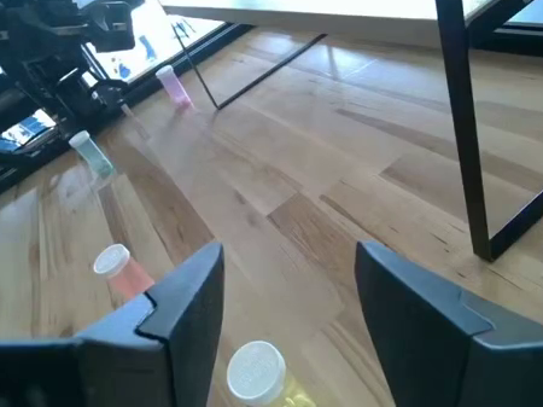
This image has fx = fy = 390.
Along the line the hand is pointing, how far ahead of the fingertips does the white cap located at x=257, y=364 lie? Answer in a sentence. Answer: Projected onto the approach axis, the distance from the fingertips to the white cap located at x=257, y=364 comes to 0.039m.
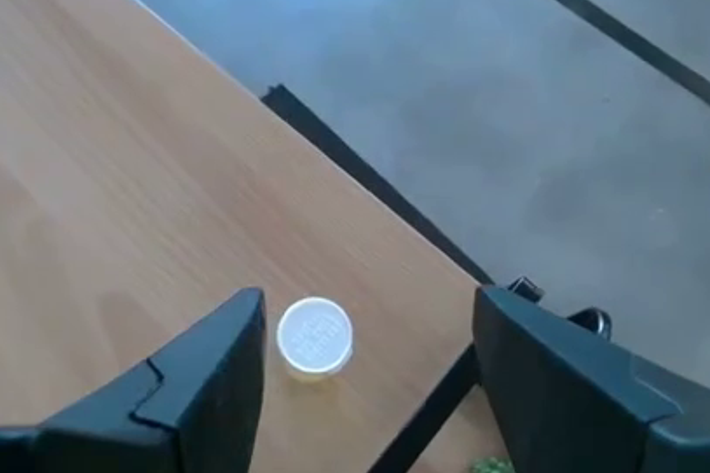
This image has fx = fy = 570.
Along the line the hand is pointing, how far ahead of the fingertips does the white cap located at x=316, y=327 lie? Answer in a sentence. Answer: Projected onto the approach axis, the distance from the fingertips to the white cap located at x=316, y=327 comes to 0.074m.
